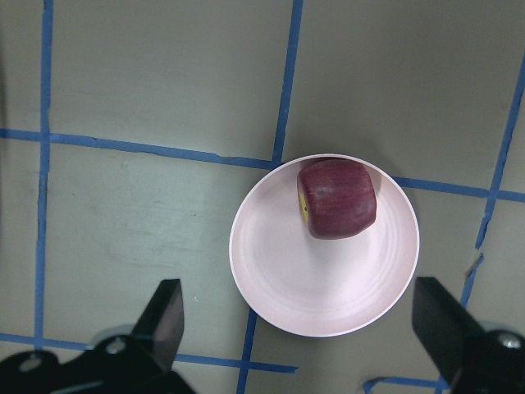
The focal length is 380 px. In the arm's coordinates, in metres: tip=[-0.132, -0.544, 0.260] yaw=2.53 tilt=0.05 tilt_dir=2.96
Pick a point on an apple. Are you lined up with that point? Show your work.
Apple: pixel (338, 204)
Where the gripper would land: (274, 189)
Offset right in the image ≈ 0.054 m
Offset up in the image ≈ -0.004 m
Image right, in the arm's axes = (cos(yaw), sin(yaw)) = (cos(2.53), sin(2.53)) = (-0.819, 0.574)
Image up, in the arm's axes = (-sin(yaw), cos(yaw)) = (-0.574, -0.819)
Move = offset right · image right + offset up · image up = 0.054 · (-0.819, 0.574) + (-0.004) · (-0.574, -0.819) = (-0.042, 0.034) m
Target = tip + move = (-0.132, -0.544) + (-0.042, 0.034) = (-0.174, -0.510) m
Length of the move = √((-0.042)² + 0.034²) = 0.054 m
Lined up (within 0.02 m)? 0.054 ≥ 0.02, so no
